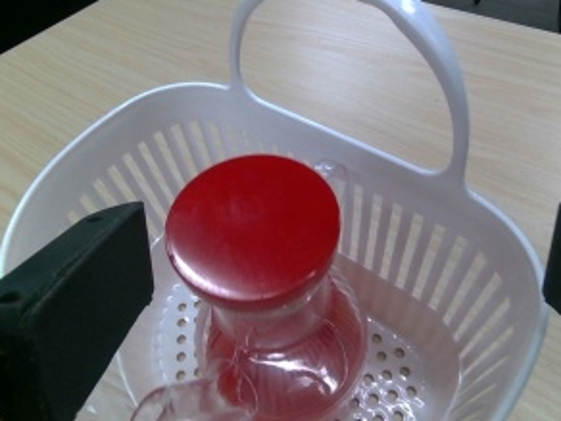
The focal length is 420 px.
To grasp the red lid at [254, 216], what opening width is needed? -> Something like 4.2 centimetres.
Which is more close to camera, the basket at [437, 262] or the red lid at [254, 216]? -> The red lid is closer to the camera.
